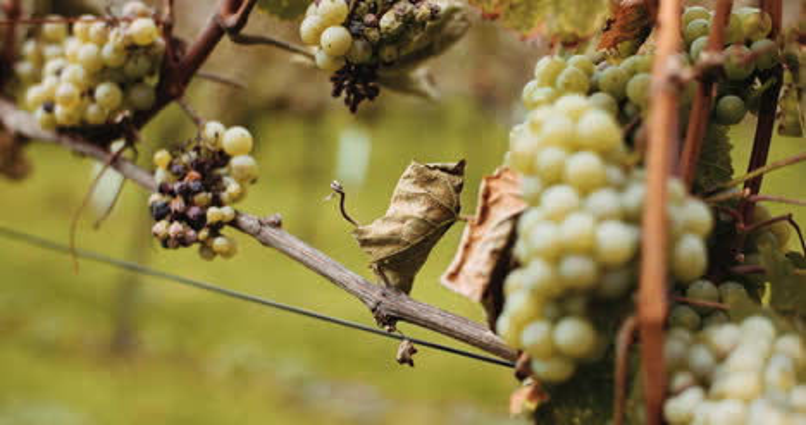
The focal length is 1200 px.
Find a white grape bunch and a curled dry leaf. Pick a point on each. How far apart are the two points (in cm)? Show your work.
White grape bunch: pixel (579, 222), depth ≈ 49.7 cm
Curled dry leaf: pixel (488, 243), depth ≈ 56.3 cm
Gap in the image plane ≈ 3.5 cm
Depth gap = 56.3 - 49.7 = 6.6 cm
Distance = sqrt(gap in the image plane^2 + depth gap^2) = sqrt(3.5^2 + 6.6^2) = 7.5 cm
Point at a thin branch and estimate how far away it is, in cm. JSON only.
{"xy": [271, 43], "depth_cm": 83.1}
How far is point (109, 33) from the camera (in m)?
0.89
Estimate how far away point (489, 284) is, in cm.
56.6
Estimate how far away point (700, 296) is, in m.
0.56
